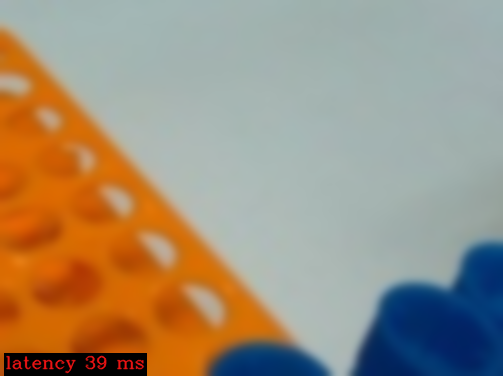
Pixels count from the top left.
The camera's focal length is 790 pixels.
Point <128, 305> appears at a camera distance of 192 millimeters.
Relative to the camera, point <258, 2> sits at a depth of 433 millimeters.
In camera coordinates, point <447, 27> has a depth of 438 millimeters.
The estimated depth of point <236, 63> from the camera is 382 millimeters.
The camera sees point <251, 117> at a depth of 348 millimeters.
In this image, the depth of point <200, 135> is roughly 332 millimeters.
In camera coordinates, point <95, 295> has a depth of 198 millimeters.
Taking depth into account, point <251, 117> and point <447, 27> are 150 millimeters apart.
